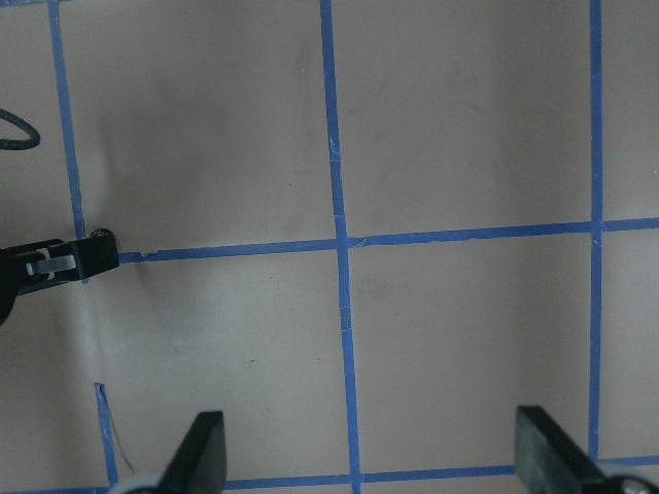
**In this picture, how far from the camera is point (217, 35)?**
Its depth is about 42.8 centimetres.

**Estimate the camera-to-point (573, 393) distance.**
That's 46.9 centimetres.

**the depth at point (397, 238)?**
Around 45.1 centimetres.

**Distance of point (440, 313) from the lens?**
It's roughly 46.0 centimetres from the lens.

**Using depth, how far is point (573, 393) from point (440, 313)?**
Roughly 15.5 centimetres in a straight line.

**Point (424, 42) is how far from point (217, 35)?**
Approximately 18.5 centimetres.

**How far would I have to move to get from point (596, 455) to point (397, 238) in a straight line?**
About 29.8 centimetres apart.

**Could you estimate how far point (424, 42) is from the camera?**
That's 42.6 centimetres.

